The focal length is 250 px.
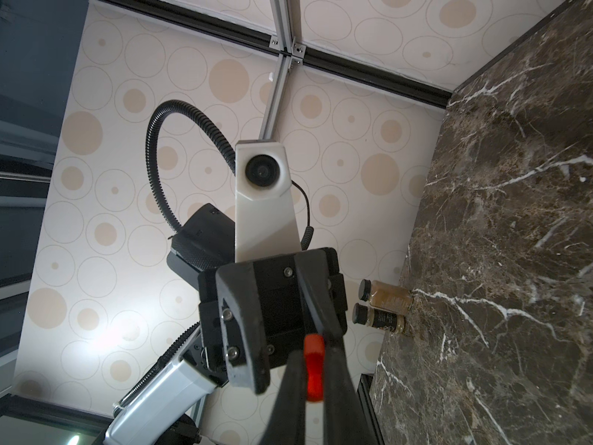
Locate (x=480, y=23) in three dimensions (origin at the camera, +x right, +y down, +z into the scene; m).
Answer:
(0.319, -0.320, 0.403)

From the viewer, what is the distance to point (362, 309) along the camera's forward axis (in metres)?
0.528

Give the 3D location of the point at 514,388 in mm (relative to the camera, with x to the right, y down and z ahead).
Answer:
(232, 164, 246)

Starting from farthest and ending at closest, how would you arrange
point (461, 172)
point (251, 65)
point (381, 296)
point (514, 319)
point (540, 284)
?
point (251, 65)
point (381, 296)
point (461, 172)
point (514, 319)
point (540, 284)

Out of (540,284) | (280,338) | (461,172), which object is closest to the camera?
(280,338)

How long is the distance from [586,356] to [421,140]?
21.93 inches

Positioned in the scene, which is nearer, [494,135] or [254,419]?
[494,135]

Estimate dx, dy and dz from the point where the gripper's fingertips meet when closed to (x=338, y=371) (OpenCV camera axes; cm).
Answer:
(0.5, -0.6, -1.6)

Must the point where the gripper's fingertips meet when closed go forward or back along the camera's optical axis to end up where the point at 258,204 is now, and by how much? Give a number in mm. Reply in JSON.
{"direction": "forward", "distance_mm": 74}

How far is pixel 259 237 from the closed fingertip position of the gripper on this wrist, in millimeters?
97

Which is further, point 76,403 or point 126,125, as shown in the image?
point 76,403

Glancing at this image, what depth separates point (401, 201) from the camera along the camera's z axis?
0.657 metres

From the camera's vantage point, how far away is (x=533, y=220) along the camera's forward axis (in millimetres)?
268

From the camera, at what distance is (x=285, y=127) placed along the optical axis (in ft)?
2.164

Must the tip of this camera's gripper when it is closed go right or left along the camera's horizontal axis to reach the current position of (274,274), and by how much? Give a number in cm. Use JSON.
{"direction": "left", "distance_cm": 2.3}

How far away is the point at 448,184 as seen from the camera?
18.75 inches

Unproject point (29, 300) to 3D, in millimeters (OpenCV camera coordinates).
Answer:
(-713, 195, 731)

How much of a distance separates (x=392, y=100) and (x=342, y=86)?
13.8 cm

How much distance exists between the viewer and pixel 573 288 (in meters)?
0.212

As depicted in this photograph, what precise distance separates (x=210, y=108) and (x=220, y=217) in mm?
508

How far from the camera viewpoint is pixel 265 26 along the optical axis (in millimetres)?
605

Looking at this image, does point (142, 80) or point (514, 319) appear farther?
point (142, 80)

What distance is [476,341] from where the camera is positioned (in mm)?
312

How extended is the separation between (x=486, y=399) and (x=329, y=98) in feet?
2.094

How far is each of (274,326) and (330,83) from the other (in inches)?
24.87

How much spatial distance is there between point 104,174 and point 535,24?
3.131ft

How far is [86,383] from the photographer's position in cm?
73.7
